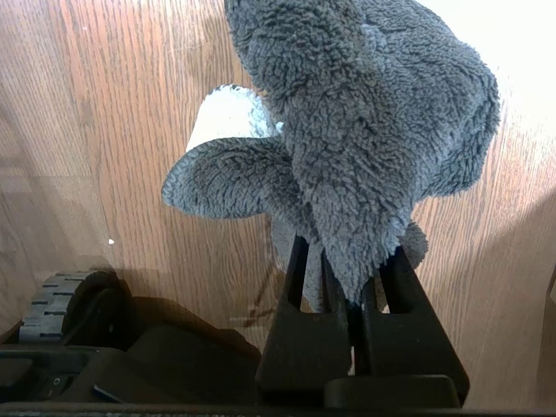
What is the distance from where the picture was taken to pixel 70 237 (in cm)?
52.8

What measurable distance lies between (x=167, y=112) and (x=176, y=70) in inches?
1.93

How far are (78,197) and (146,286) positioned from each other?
5.98 inches

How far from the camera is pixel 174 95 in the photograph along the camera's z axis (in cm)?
43.5

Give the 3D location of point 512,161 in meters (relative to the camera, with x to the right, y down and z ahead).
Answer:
(0.282, -0.058, 0.426)

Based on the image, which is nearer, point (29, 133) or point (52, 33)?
point (52, 33)

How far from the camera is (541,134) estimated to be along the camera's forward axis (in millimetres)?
410

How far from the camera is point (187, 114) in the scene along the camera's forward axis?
44.2 centimetres

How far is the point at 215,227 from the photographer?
501mm

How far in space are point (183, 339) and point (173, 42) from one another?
0.364m

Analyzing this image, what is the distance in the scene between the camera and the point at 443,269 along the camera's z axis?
49.4 centimetres

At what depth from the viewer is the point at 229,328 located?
56.6 cm

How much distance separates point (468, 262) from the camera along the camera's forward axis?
0.486 metres

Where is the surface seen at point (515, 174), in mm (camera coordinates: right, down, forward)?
(290, -42, 432)

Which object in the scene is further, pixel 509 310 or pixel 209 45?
pixel 509 310

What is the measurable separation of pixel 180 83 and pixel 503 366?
62.5 centimetres

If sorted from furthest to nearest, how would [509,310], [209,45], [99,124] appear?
[509,310] > [99,124] > [209,45]

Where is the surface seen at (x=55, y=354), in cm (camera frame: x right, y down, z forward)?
(-21.7, 14.3, 37.8)

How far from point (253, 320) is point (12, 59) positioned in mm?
439

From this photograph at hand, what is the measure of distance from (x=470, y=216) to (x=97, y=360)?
44.9 centimetres

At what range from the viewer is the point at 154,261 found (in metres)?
0.530

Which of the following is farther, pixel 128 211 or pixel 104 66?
pixel 128 211

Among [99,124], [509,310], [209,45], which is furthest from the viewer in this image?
[509,310]
